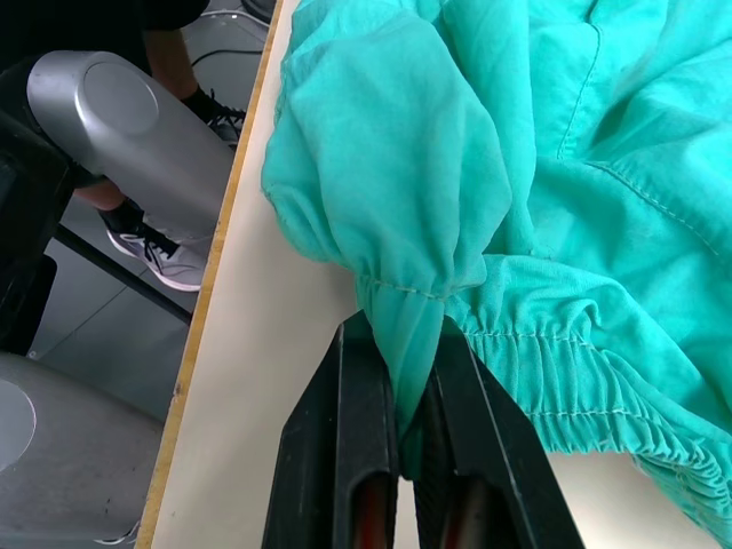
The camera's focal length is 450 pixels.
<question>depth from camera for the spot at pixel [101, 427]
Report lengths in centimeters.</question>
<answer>28.8 centimeters</answer>
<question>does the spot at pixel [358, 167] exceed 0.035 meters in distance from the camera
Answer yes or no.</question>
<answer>yes</answer>
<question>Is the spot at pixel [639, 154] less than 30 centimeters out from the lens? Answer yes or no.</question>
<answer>yes</answer>
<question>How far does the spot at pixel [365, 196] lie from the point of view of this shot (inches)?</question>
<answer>3.1 inches</answer>
